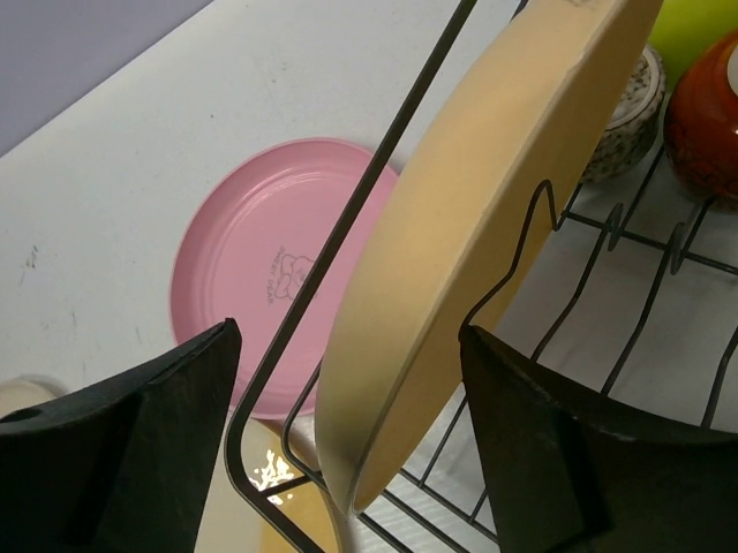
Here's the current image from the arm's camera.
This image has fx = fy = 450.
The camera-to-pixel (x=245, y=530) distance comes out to 294 mm.
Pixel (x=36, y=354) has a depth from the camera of 425 mm.
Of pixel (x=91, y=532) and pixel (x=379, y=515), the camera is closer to pixel (x=91, y=532).
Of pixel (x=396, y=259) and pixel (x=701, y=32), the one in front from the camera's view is pixel (x=396, y=259).
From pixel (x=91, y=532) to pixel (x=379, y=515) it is 224 mm.
